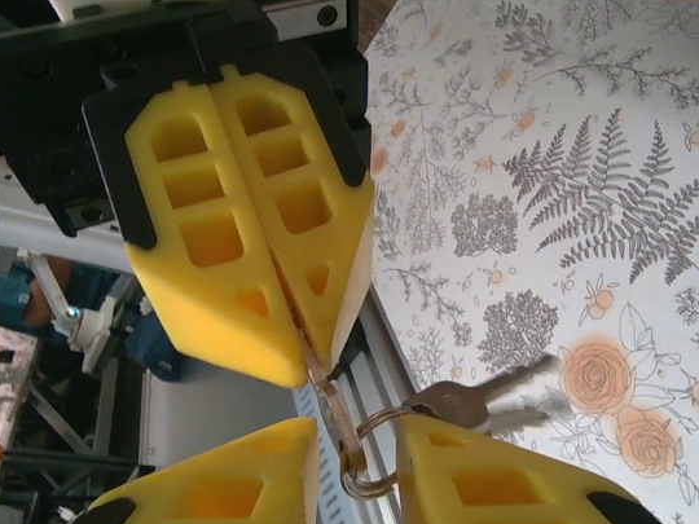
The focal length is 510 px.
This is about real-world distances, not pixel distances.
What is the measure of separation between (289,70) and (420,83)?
42.9 centimetres

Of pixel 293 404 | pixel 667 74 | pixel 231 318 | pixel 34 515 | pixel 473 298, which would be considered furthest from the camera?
pixel 34 515

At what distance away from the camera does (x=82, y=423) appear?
3.46 metres

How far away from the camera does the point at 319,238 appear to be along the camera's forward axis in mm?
99

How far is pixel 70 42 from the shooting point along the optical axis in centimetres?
10.8

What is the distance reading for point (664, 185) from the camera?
0.899ft

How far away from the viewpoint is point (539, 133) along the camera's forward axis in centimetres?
36.0

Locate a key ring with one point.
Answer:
[368,461]

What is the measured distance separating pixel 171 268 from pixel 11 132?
0.207ft

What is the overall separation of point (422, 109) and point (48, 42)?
16.55 inches

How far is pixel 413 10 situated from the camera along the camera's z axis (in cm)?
56.6

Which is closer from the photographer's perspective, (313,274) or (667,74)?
(313,274)

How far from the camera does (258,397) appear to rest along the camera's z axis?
594mm

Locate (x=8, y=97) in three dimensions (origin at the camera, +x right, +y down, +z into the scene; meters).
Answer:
(-0.077, -0.037, 0.112)

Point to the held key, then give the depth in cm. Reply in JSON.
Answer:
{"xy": [325, 390], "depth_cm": 9.3}

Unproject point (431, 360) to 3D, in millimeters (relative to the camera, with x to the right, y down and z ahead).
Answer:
(62, 74, 383)

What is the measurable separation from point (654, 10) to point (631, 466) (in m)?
0.27

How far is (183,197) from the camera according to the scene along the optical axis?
0.334 feet

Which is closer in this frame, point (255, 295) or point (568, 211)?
point (255, 295)
